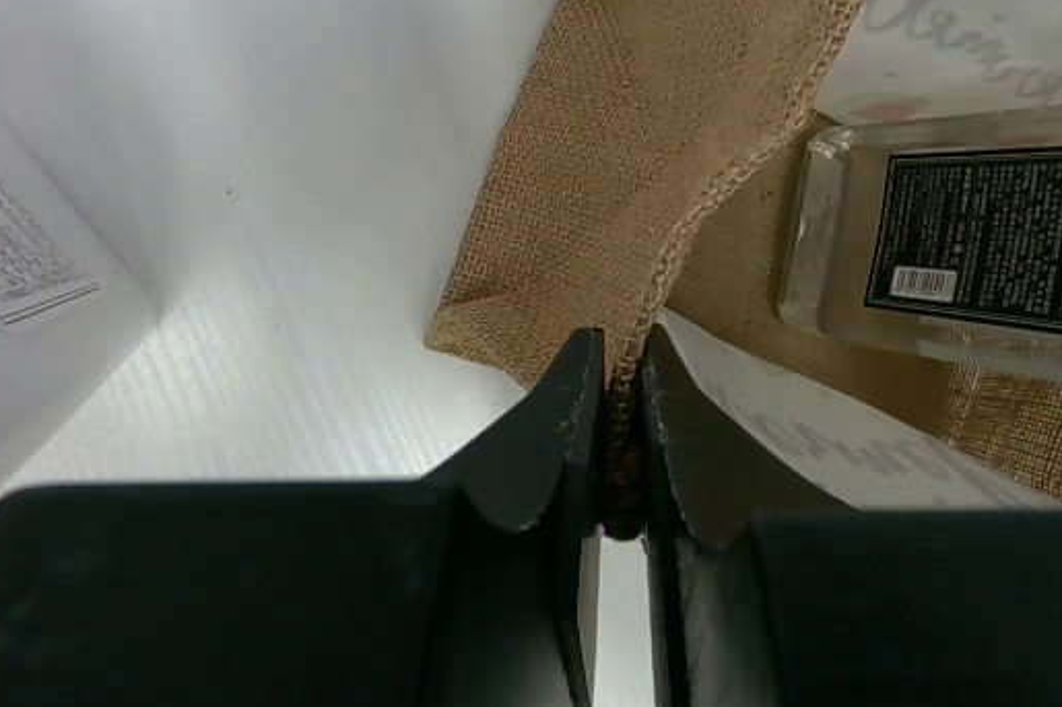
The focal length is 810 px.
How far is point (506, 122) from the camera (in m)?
0.253
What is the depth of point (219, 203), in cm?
22.1
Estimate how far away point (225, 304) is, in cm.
22.3
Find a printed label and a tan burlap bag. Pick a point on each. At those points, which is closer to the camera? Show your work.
Printed label: at (1007, 236), depth ≈ 22.7 cm
Tan burlap bag: at (700, 9), depth ≈ 18.8 cm
Comparison: 18.8 < 22.7
Closer: tan burlap bag
